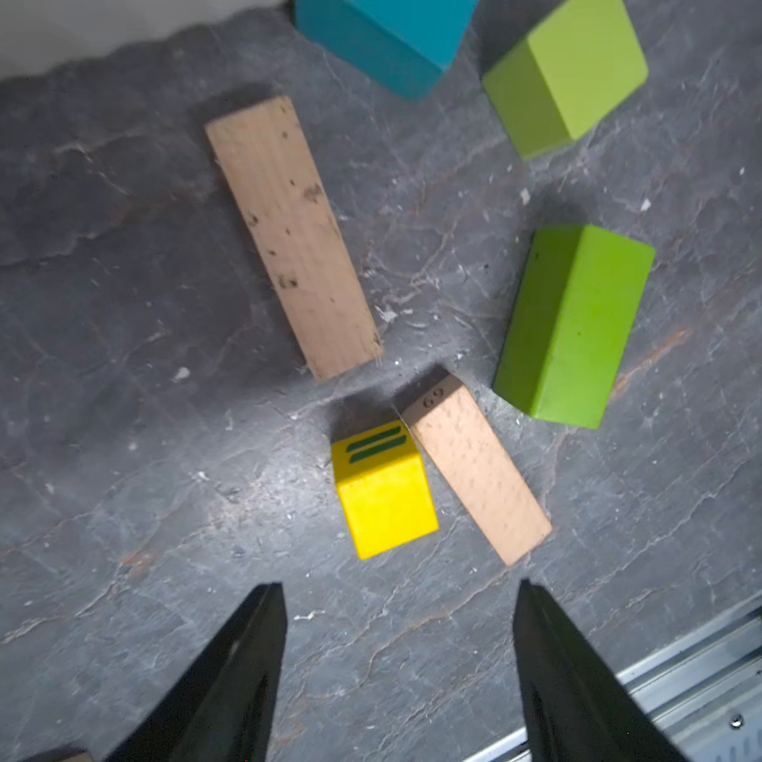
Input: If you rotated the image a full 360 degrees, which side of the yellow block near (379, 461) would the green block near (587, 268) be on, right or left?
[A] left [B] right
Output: B
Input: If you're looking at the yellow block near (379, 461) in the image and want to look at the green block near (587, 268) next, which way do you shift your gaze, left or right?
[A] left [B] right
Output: B
